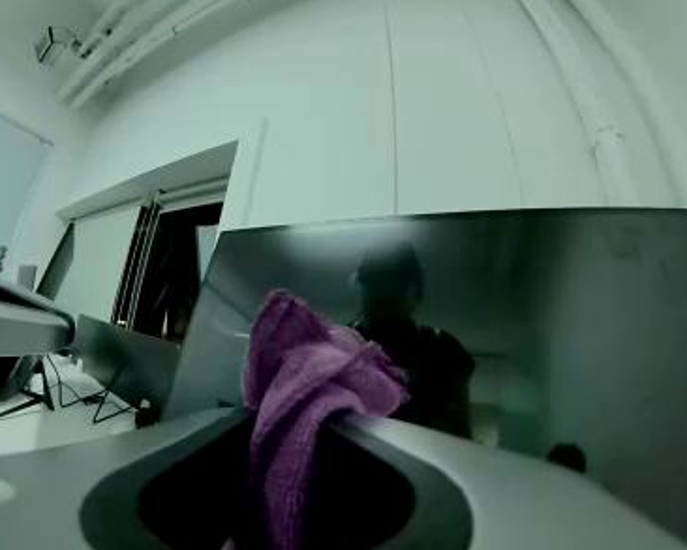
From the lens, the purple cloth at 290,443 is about 8.5 centimeters away.
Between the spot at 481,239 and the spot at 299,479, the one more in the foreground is the spot at 299,479.
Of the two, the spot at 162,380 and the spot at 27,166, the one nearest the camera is the spot at 162,380.
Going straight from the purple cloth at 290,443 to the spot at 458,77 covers 103.0 centimeters.
